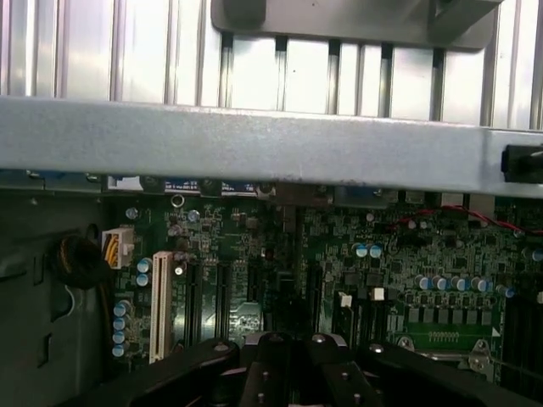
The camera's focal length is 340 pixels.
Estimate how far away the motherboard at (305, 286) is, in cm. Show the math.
Physical size ~ 28.2 cm
Opposite edges: (115, 281), (519, 292)
Size in pixels = sqrt((519 - 115)**2 + (292 - 281)**2) = 404 px
Depth = focal length * physical size / size in pixels = 340 * 28.2 / 404 = 23.7 cm
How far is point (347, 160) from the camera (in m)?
0.078
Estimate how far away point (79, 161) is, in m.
0.075
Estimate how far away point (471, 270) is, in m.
0.234
